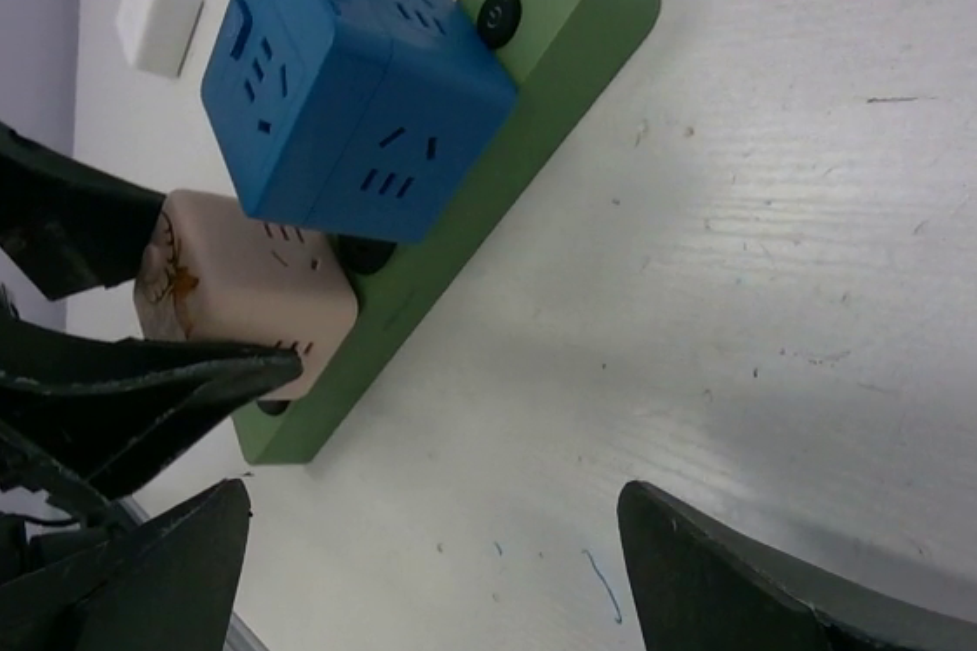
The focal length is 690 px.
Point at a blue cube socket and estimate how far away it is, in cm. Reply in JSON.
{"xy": [357, 100], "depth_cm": 16.8}
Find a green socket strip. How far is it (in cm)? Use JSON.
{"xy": [582, 32], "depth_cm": 18.4}
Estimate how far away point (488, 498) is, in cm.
24.6
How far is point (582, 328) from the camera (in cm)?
21.3
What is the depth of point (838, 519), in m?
0.159
